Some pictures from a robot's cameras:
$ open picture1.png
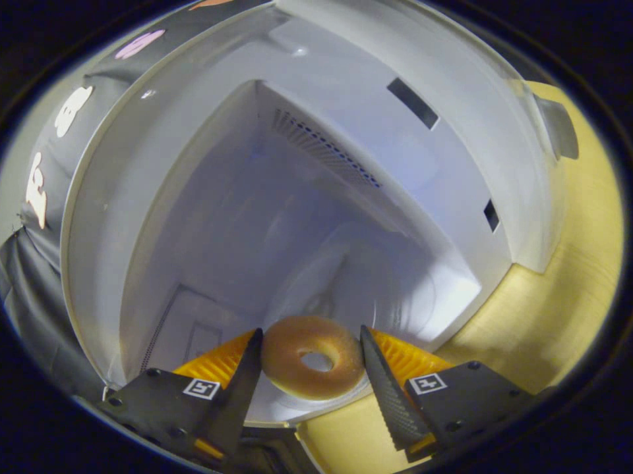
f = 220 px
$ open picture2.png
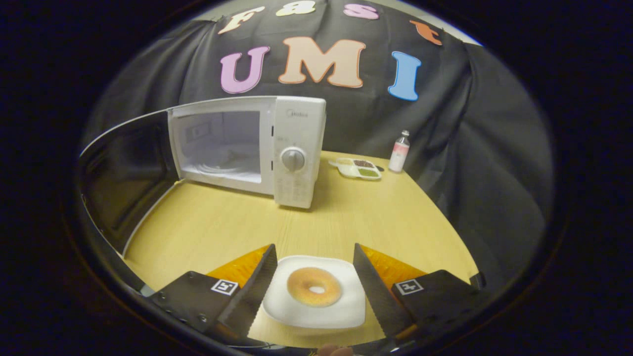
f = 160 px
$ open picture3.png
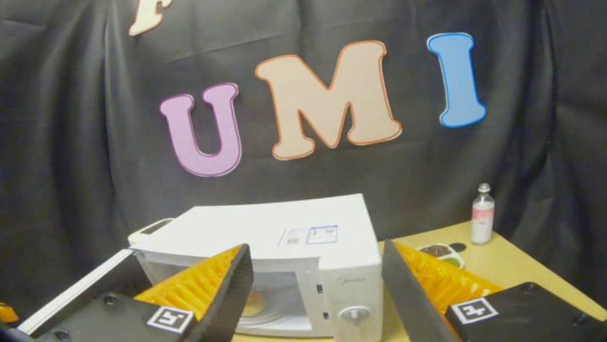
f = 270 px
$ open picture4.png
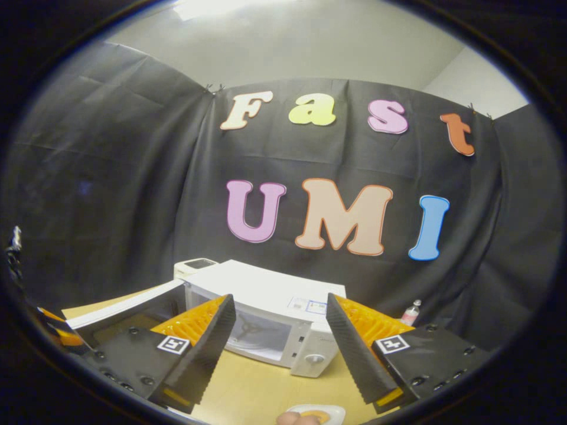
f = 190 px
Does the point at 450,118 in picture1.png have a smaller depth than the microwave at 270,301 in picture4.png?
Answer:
yes
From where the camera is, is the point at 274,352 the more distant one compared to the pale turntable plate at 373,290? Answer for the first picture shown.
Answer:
no
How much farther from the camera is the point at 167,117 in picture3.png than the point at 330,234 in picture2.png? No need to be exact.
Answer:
48 cm
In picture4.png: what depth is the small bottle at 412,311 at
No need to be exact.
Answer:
52 cm
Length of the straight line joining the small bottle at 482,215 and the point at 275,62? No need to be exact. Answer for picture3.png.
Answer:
76 cm
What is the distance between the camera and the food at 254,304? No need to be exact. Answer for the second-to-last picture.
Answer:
49 cm
